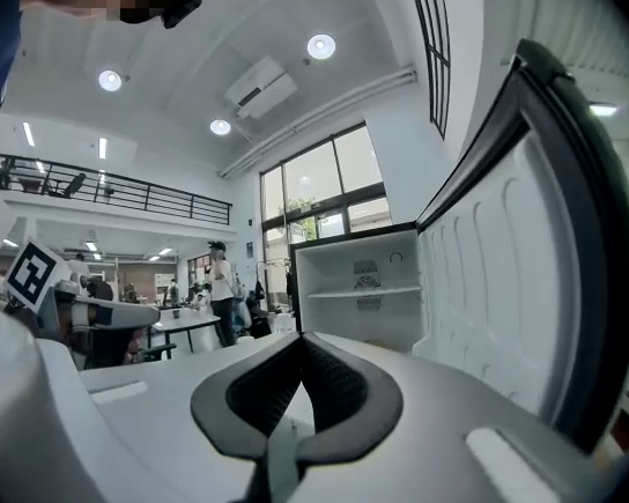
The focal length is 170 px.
> Measure how far the fridge seen at x=357, y=293 and the surface at x=353, y=142 are from each other. Measure in cm. Tell me briefly.
About 410 centimetres, straight-line.
> Which sits closer to the camera, the surface at x=227, y=175 or the fridge seen at x=357, y=293, in this frame? Tell me briefly.
The nearer one is the fridge seen at x=357, y=293.
> Compared with the surface at x=353, y=142, is the surface at x=256, y=204 closer to the camera? Return a boolean.
false
> The surface at x=290, y=250 is how far from the camera (cm)? Tell me briefly.
Roughly 58 centimetres.
